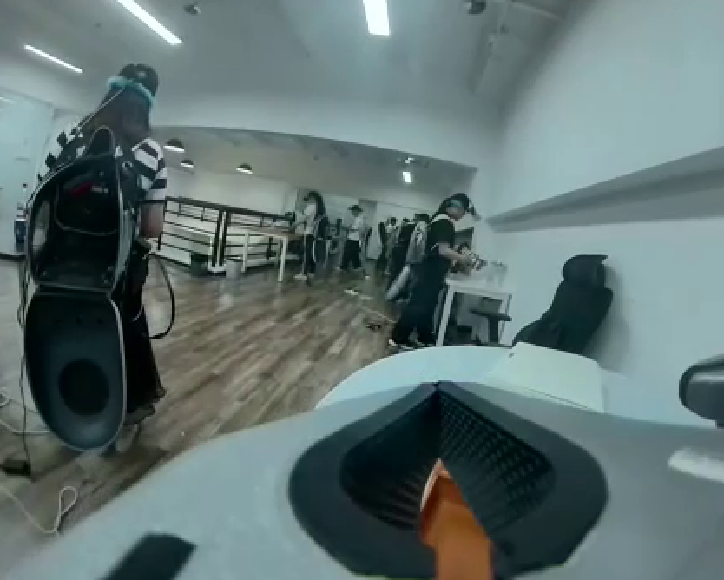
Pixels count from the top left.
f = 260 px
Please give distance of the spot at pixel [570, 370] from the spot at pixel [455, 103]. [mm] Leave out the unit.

3366

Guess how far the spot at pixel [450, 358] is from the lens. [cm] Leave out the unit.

66.4

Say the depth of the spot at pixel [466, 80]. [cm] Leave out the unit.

241.0

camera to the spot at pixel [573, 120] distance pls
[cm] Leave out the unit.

98.6

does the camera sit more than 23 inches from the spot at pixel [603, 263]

Yes.

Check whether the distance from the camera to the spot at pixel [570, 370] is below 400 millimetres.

No.

